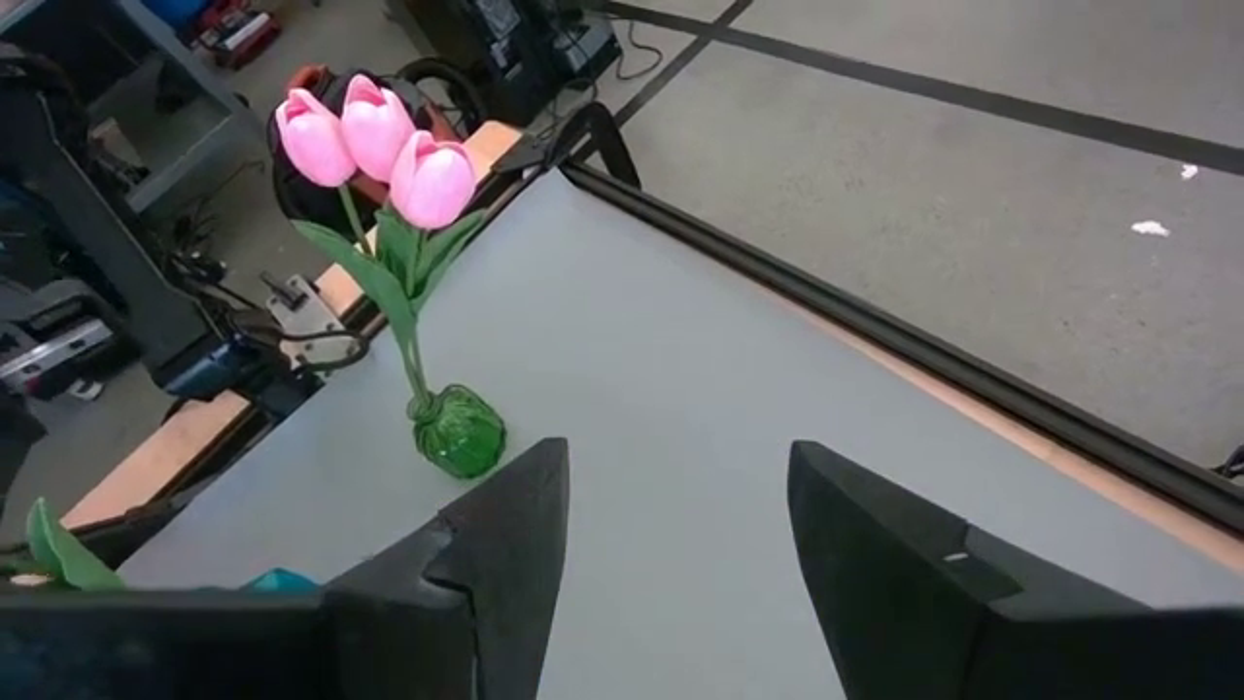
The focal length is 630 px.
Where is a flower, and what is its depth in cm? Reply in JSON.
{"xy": [378, 127], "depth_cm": 28.7}
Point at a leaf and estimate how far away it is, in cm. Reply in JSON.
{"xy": [59, 551], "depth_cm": 26.2}
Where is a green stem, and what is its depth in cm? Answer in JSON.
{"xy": [343, 187], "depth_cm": 32.0}
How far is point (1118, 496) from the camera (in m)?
0.364
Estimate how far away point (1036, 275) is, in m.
1.342
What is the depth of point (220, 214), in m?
2.668
